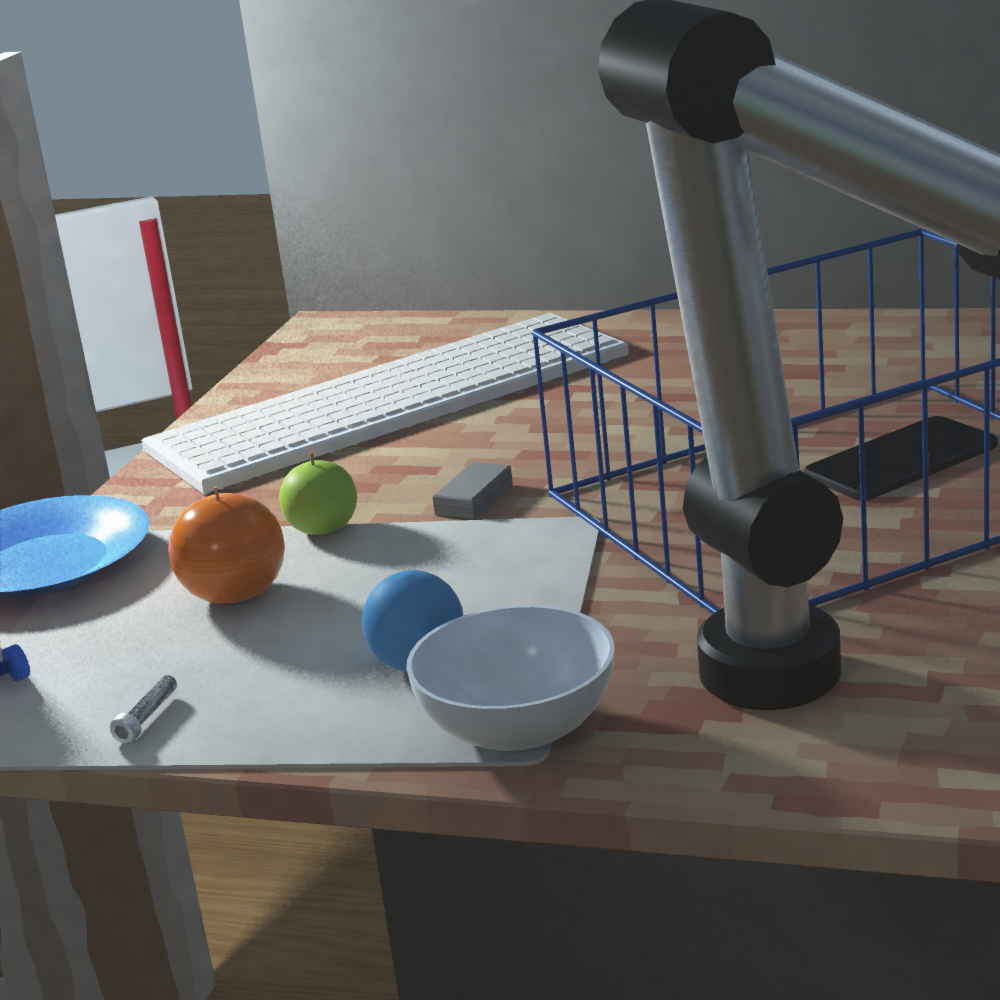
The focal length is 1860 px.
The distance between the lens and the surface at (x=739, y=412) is four feet.
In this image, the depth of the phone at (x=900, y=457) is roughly five feet.
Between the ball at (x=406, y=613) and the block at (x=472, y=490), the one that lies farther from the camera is the block.
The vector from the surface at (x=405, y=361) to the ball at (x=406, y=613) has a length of two feet.
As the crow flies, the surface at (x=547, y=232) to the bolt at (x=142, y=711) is three feet.
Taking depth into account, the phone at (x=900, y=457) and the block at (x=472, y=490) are one foot apart.
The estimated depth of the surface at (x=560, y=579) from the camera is four feet.
